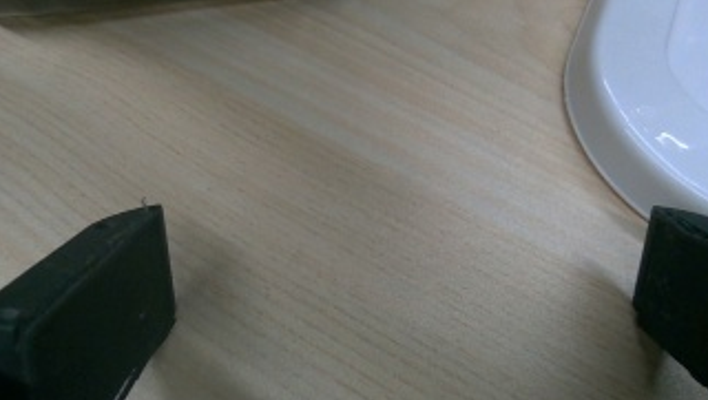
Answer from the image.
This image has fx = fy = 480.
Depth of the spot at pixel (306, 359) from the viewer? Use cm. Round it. 9 cm
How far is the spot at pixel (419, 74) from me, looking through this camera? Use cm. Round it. 12 cm
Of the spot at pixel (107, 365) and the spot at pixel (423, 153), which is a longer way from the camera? the spot at pixel (423, 153)
